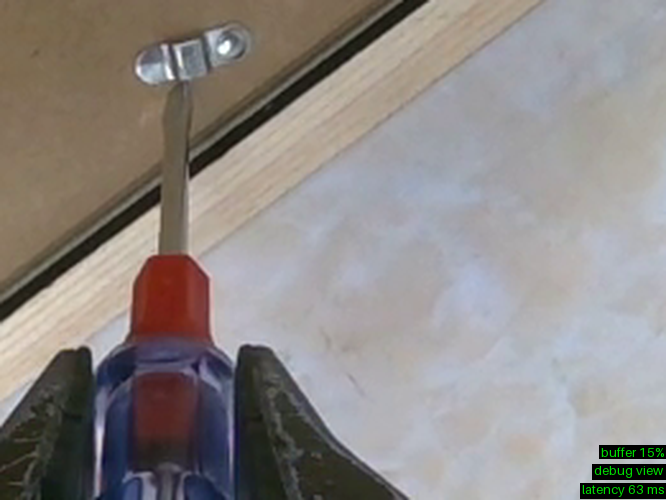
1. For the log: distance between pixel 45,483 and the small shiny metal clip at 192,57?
roughly 13.2 cm
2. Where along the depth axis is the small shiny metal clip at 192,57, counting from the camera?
roughly 21.3 cm
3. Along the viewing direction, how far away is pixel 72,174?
roughly 21.6 cm
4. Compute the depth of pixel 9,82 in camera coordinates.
roughly 20.4 cm
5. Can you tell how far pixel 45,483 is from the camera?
roughly 9.4 cm
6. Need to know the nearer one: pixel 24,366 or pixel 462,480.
pixel 24,366
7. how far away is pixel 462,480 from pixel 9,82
roughly 16.1 cm
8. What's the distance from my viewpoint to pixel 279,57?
roughly 22.0 cm
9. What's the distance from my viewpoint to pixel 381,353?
roughly 27.0 cm
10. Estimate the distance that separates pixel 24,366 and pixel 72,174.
roughly 4.3 cm
